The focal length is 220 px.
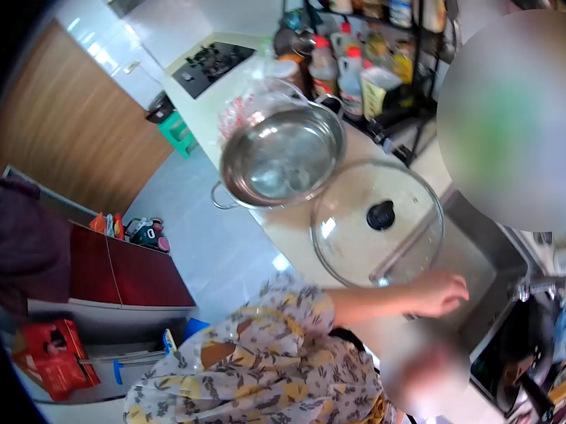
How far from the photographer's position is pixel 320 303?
0.906ft

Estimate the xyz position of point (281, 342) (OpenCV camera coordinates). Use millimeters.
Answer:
(-6, 143, 207)

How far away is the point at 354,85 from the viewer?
433mm

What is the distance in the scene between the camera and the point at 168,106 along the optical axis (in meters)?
1.671

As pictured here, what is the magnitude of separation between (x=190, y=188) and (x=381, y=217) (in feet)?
6.664

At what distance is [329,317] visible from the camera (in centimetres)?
26.9

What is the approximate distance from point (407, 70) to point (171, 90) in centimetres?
137.2

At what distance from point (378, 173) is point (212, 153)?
0.532 m

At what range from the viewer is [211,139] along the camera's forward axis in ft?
2.314

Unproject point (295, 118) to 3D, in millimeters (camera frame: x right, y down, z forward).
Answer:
(29, -259, 558)

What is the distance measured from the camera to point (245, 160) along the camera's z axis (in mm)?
569

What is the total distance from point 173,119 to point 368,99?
6.490 feet

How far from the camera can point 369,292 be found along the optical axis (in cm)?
29.6

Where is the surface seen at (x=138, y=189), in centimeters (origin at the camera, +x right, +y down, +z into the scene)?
(-175.5, -27.8, 218.1)

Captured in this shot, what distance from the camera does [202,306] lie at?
57.10 inches

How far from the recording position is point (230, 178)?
556 mm

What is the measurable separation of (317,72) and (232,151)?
0.309 m
